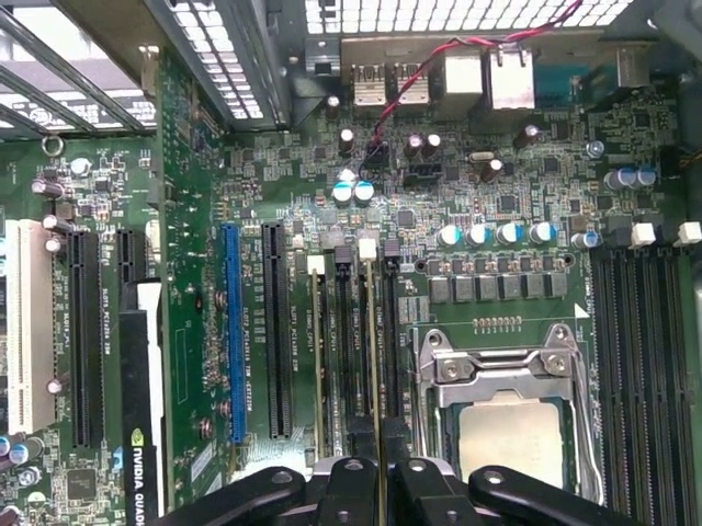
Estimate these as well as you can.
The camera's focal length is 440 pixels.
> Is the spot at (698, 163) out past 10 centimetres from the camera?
yes
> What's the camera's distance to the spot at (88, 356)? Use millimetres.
roughly 182 millimetres
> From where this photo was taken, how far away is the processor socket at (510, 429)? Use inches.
roughly 7.2 inches
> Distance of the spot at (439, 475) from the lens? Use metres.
roughly 0.110 metres
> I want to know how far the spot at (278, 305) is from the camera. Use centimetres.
roughly 18.7 centimetres
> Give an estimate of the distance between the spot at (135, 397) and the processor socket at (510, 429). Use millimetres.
roughly 146 millimetres
